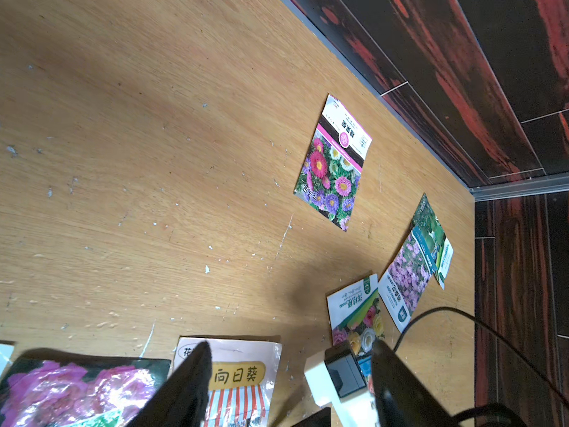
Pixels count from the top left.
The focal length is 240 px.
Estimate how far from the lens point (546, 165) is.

I'd say 57.4 cm.

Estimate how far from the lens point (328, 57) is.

I'd say 38.8 cm.

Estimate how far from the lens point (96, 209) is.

I'd say 20.0 cm.

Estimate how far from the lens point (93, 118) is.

I'd say 20.6 cm.

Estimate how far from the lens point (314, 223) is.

I'd say 33.7 cm.

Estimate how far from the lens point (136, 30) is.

I'd say 23.2 cm.

